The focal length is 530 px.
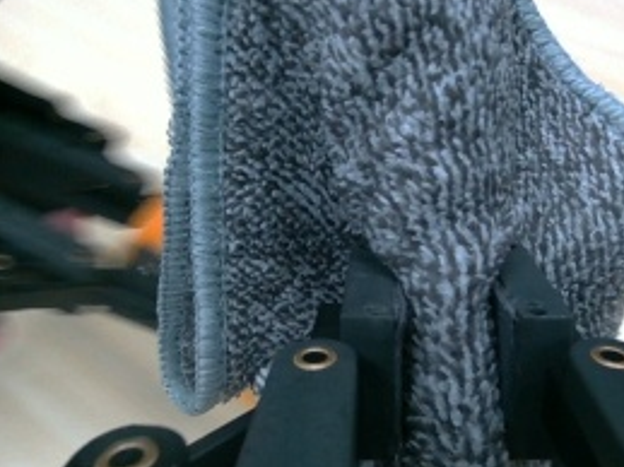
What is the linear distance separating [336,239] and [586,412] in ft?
0.168

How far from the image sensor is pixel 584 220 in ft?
0.303

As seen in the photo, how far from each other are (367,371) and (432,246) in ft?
0.072

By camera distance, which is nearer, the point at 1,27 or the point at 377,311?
the point at 377,311

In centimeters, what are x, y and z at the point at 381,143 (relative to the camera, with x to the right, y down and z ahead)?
(1.1, -1.4, 8.2)

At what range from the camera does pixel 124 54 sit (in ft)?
1.196

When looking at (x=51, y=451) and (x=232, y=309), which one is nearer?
(x=232, y=309)

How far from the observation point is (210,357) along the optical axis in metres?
0.100

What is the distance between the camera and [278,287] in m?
0.098

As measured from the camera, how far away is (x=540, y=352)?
2.77 inches

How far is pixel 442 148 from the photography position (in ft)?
0.263

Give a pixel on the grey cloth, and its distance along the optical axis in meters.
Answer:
(420, 121), 0.080 meters

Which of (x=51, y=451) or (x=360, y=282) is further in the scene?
(x=51, y=451)

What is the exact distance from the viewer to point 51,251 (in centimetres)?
14.2

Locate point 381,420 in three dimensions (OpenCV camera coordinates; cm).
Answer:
(1.0, 2.7, 7.5)

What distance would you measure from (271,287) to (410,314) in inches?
1.13

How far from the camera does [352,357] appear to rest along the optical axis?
0.069 meters
